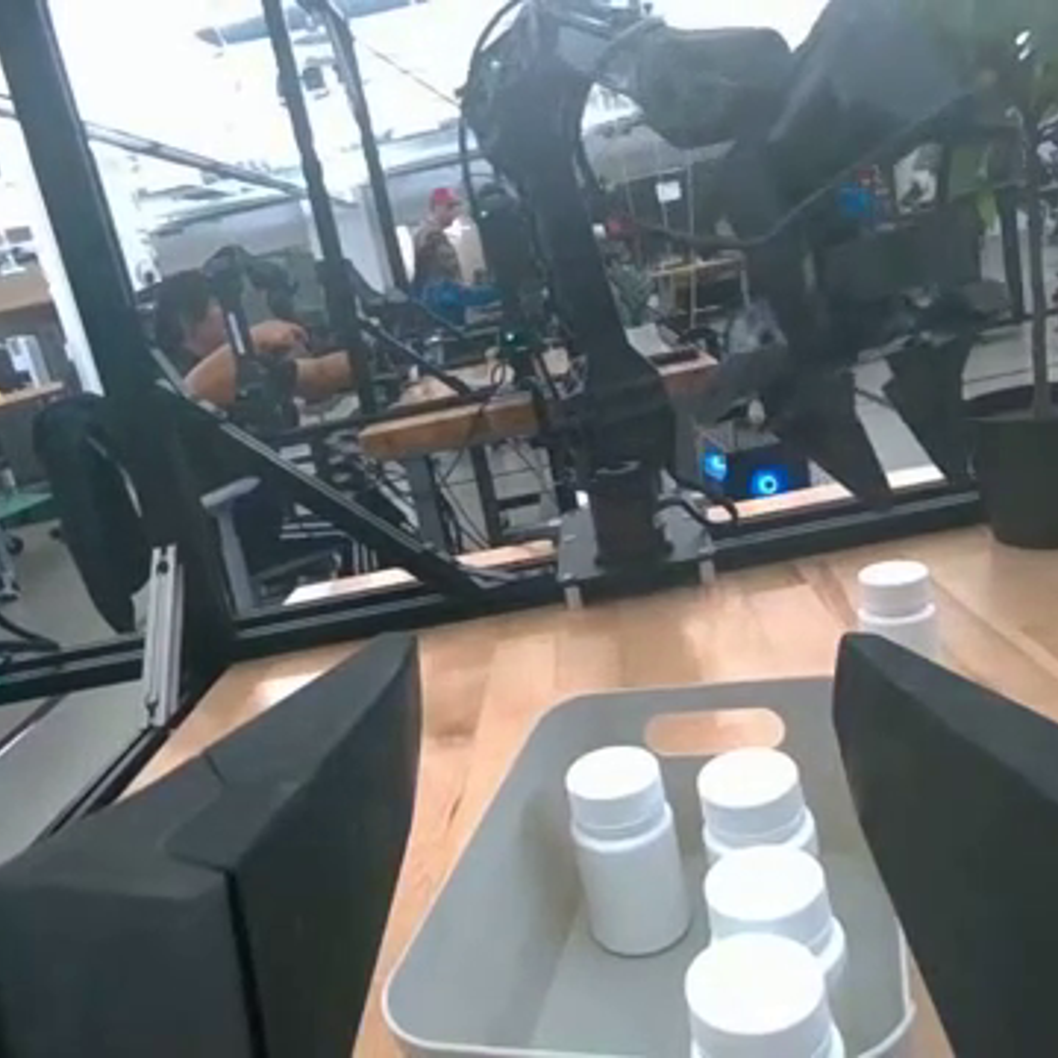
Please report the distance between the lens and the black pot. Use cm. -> About 65.0 cm.
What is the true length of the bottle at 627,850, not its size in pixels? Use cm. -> About 8.0 cm.
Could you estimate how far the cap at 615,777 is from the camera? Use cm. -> About 36.6 cm.
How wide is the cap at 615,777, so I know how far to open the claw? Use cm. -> About 3.6 cm.
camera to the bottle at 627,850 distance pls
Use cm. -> About 35.8 cm.
